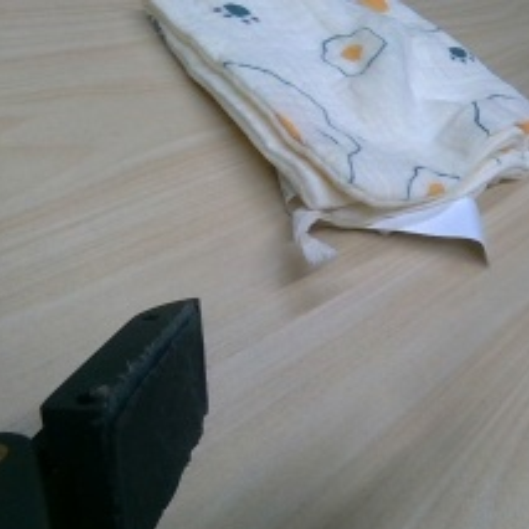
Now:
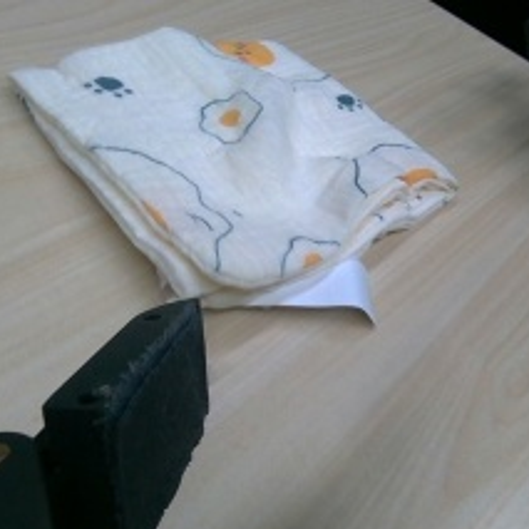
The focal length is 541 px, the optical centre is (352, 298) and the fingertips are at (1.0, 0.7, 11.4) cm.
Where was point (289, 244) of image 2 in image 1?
[414, 171]
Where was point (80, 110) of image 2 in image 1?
[212, 30]
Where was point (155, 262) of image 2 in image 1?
[285, 173]
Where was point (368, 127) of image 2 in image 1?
[481, 79]
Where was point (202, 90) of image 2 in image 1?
[324, 25]
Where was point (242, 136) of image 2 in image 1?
[365, 69]
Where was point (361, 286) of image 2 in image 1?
[478, 224]
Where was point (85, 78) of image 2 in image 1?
[215, 3]
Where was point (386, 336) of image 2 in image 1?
[499, 275]
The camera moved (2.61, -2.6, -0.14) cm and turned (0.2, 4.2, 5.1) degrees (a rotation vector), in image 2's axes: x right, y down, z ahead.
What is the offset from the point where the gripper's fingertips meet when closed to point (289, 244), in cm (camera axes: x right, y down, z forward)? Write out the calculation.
Same point in image 1: (414, 171)
Lens distortion: small
Corrected for the turn = (414, 171) rotated by (-0.2, -4.2, -5.1) degrees = (363, 170)
Shift in x = 363 − 289 = 74 px
Pixels from centre = 363 − 352 = 11 px
Depth = (focal length × move right − pixels from centre × move ahead) ÷ shift = (541 × 2.61 − 11 × (-0.14)) ÷ 74 = (1412.01 − (-1.54)) ÷ 74 = 1413.55 ÷ 74 = 19.1 cm
Right of the camera = (x − centre x) × depth ÷ focal length = (289 − 352) × 19.1 ÷ 541 = -2.2 cm
Down from the camera = (y − centre y) × depth ÷ focal length = (244 − 298) × 19.1 ÷ 541 = -1.9 cm
From the fingertips = (right, down, depth) − fingertips = (-2.2, -1.9, 19.1) − (1.0, 0.7, 11.4) = (-3.2, -2.6, 7.7) cm
Would the fingertips close on that exact spot? no
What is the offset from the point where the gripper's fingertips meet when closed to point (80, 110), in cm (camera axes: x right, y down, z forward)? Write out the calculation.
Same point in image 1: (212, 30)
Lens distortion: small
Corrected for the turn = (212, 30) rotated by (-0.2, -4.2, -5.1) degrees = (145, 42)
Shift in y = 42 − 110 = -68 px
Pixels from centre = 42 − 298 = -256 px
Depth = (focal length × move down − pixels from centre × move ahead) ÷ shift = (541 × (-2.6) − (-256) × (-0.14)) ÷ (-68) = (-1406.6 − 35.84) ÷ (-68) = -1442.44 ÷ (-68) = 21.2 cm
Right of the camera = (x − centre x) × depth ÷ focal length = (80 − 352) × 21.2 ÷ 541 = -10.7 cm
Down from the camera = (y − centre y) × depth ÷ focal length = (110 − 298) × 21.2 ÷ 541 = -7.4 cm
From the fingertips = (right, down, depth) − fingertips = (-10.7, -7.4, 21.2) − (1.0, 0.7, 11.4) = (-11.7, -8.1, 9.8) cm
Would the fingertips close on that exact spot? no
